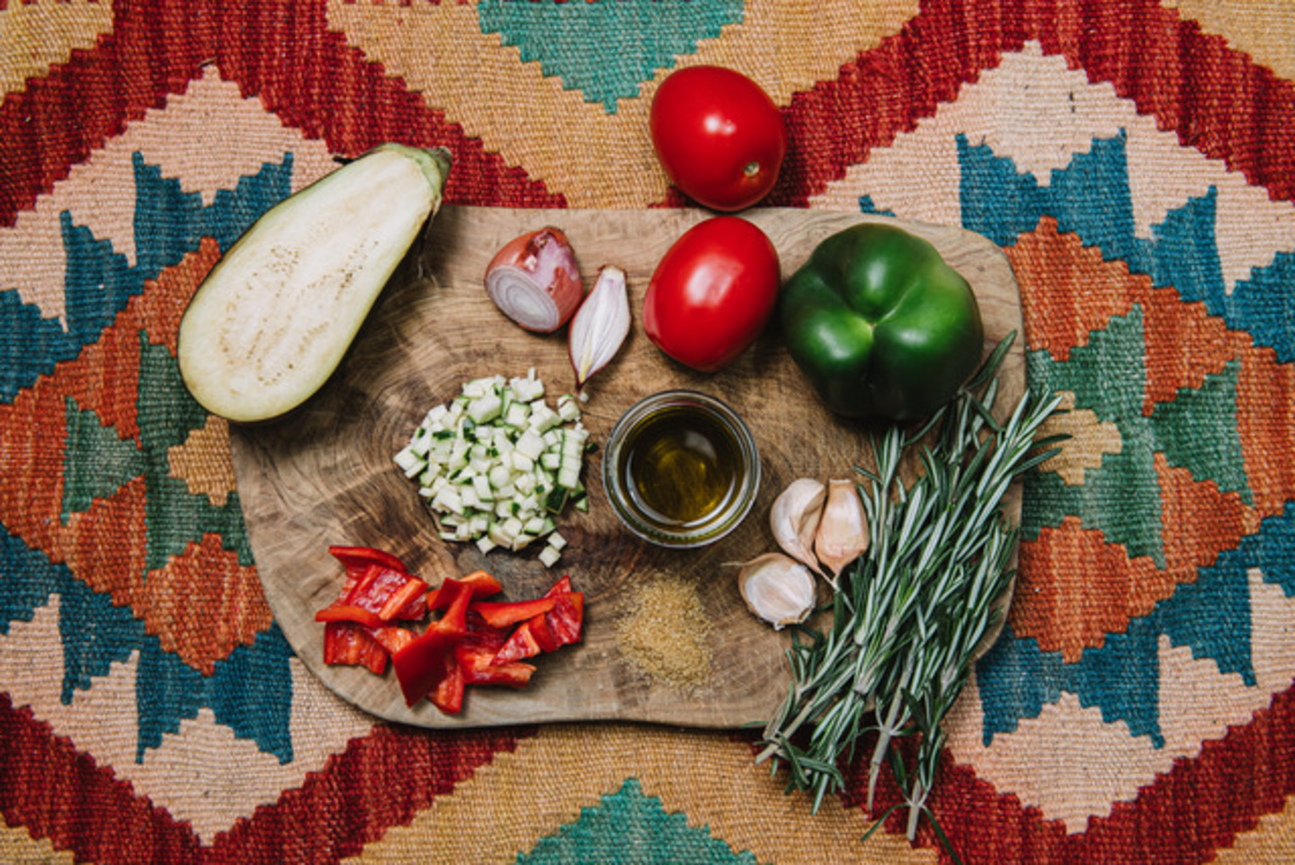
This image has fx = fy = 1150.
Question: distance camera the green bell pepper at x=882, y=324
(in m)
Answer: 0.473 meters

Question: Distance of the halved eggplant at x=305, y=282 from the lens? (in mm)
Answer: 485 millimeters

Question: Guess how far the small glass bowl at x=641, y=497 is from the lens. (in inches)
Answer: 20.1 inches

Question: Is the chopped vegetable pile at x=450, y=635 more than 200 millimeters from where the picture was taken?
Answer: yes

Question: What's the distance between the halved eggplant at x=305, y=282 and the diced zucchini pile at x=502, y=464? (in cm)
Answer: 11.4 centimeters

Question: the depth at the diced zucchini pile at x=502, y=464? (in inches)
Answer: 19.9 inches

